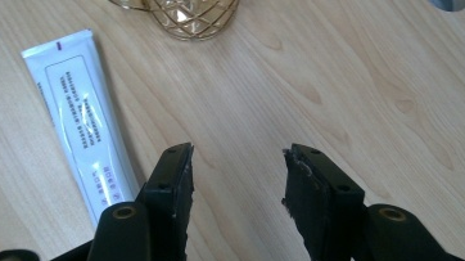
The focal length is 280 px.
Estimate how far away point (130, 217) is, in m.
0.069
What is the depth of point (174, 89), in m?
0.196
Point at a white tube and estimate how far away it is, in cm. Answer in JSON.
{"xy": [62, 61], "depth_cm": 17.7}
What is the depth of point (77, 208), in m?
0.174
